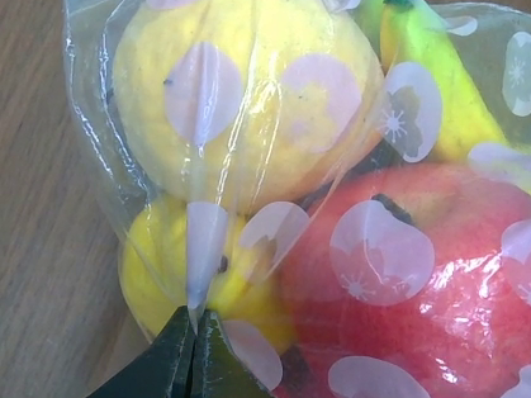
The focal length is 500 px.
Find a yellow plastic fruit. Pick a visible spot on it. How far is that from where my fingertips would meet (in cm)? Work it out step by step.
Where the fingertips would meet: pixel (198, 320), depth: about 14.8 cm
Yellow plastic fruit: pixel (247, 85), depth: about 13.8 cm
Ahead = object depth - fingertip depth = 13.8 - 14.8 = -1.0 cm
Right of the fingertips: about 1.4 cm
Down from the fingertips: about -6.7 cm
Straight-line distance = sqrt(ahead^2 + right^2 + down^2) = sqrt((-1.0)^2 + 1.4^2 + (-6.7)^2) = 6.9 cm
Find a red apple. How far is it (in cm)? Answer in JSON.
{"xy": [427, 275], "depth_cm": 13.2}
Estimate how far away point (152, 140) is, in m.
0.14
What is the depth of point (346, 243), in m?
0.14
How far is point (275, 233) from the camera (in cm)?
14.2
